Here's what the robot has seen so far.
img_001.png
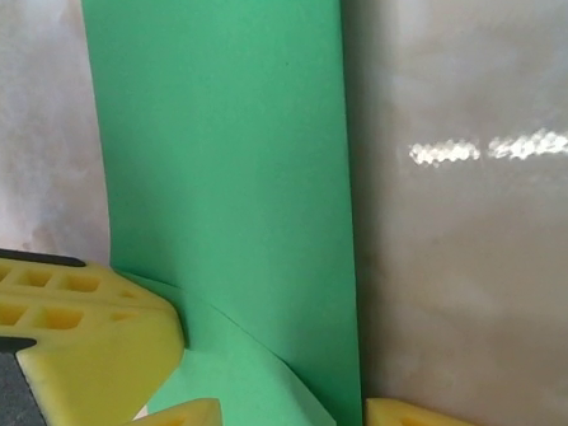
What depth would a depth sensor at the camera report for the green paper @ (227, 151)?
About 10.6 cm.
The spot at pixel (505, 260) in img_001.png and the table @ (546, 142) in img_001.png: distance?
About 1.8 cm.
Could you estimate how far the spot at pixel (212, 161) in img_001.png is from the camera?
About 11.0 cm.
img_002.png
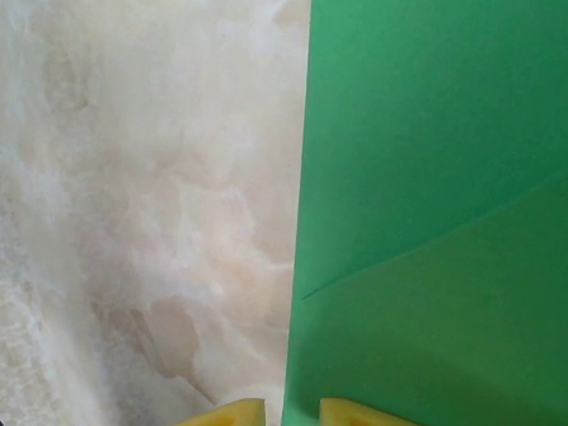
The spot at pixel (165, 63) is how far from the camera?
About 11.4 cm.
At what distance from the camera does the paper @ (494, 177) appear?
About 6.0 cm.
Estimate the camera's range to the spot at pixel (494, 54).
About 5.8 cm.
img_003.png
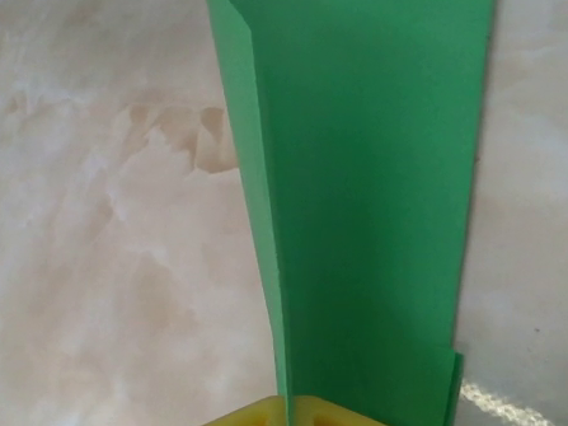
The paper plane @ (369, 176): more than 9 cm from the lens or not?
Yes.
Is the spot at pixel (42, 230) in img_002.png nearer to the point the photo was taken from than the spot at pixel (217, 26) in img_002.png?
No.
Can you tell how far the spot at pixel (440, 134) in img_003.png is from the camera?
About 10.8 cm.
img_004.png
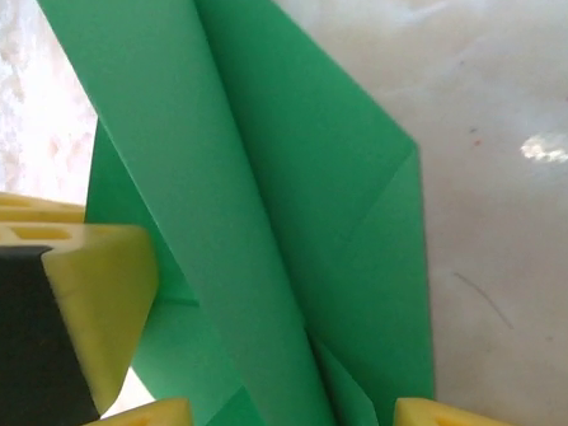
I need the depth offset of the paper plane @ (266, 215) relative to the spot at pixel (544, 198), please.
About 4.3 cm.
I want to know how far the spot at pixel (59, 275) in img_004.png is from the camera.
About 8.4 cm.
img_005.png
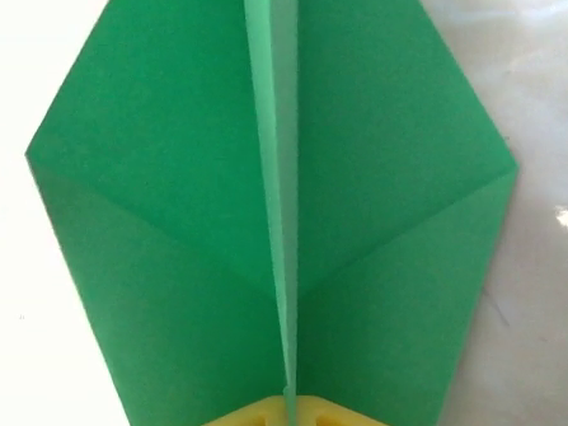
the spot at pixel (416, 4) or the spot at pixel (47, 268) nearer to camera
The spot at pixel (416, 4).
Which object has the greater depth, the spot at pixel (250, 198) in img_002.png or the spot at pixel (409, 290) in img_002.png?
The spot at pixel (250, 198) in img_002.png.
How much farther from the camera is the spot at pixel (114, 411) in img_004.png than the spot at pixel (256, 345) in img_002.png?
10.6 cm.
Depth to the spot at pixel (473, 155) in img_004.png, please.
About 8.8 cm.
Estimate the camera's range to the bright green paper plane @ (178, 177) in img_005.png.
About 8.9 cm.
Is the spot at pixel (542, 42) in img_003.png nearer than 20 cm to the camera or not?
Yes.
